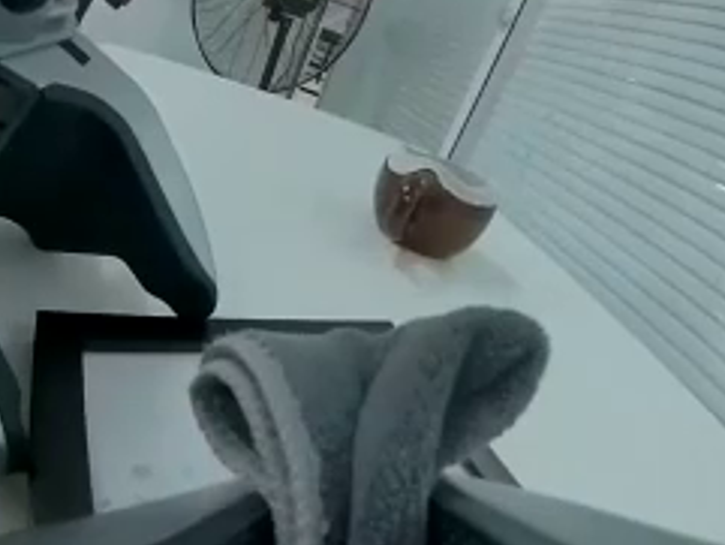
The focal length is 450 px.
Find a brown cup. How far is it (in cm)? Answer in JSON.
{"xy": [428, 206], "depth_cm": 32.3}
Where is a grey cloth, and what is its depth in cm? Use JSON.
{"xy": [341, 426], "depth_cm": 8.7}
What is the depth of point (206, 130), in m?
0.41
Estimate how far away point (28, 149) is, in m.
0.14
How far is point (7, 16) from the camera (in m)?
0.10
